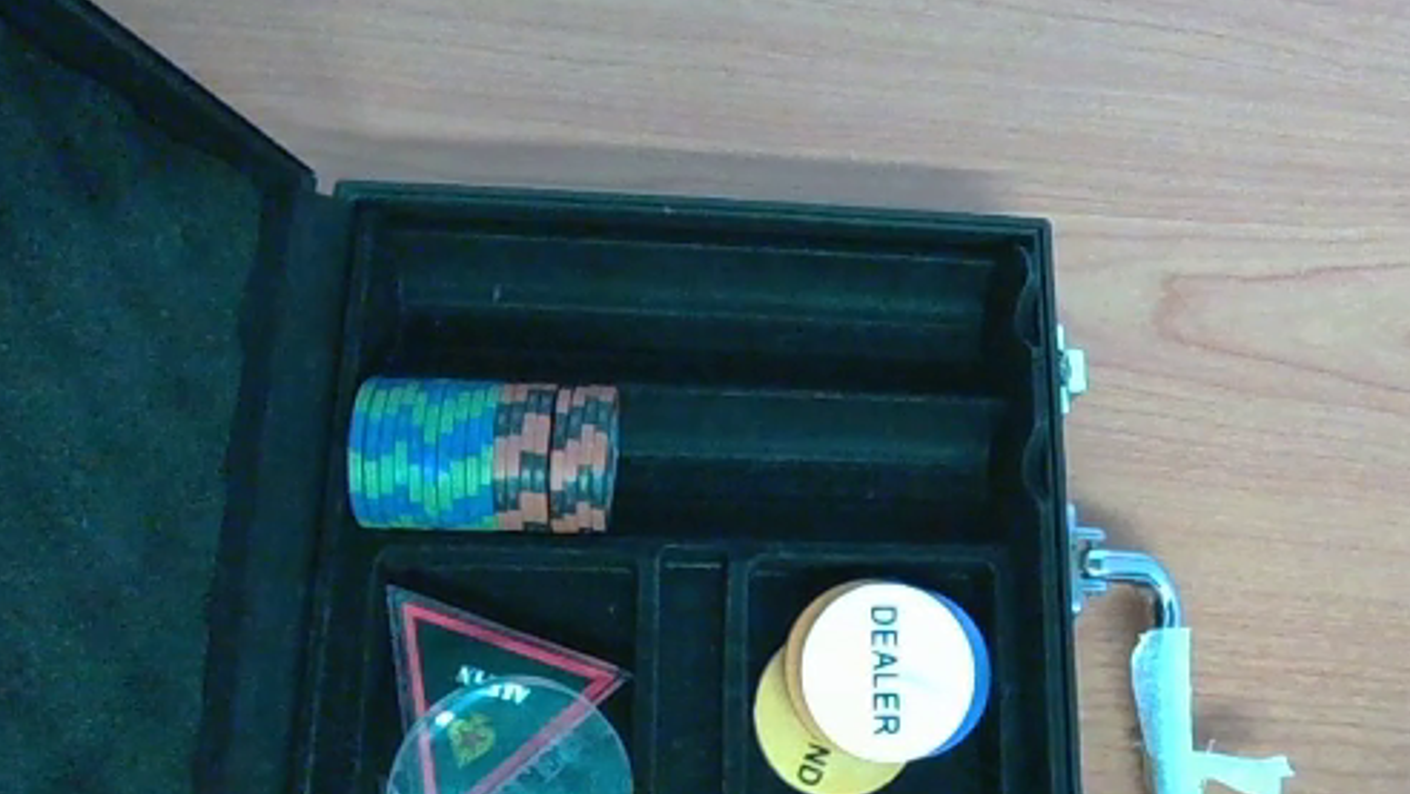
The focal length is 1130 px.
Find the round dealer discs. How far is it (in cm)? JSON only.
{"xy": [886, 666], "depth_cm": 30.0}
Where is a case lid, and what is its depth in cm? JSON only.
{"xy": [70, 500], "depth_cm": 23.4}
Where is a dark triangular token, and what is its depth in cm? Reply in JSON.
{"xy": [457, 643], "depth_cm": 29.8}
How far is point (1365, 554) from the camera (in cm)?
35.4
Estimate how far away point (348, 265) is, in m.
0.297
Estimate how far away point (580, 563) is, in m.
0.306
